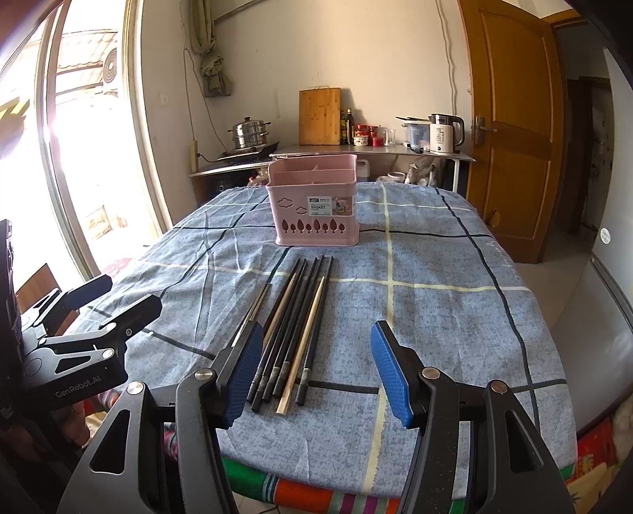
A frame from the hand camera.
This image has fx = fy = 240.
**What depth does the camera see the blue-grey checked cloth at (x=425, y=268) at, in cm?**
Approximately 33.0cm.

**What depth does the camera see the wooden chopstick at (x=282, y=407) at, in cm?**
Approximately 18.8cm.

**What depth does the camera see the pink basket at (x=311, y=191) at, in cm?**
Approximately 37.2cm.

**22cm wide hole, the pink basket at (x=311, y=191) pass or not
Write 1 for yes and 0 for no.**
1

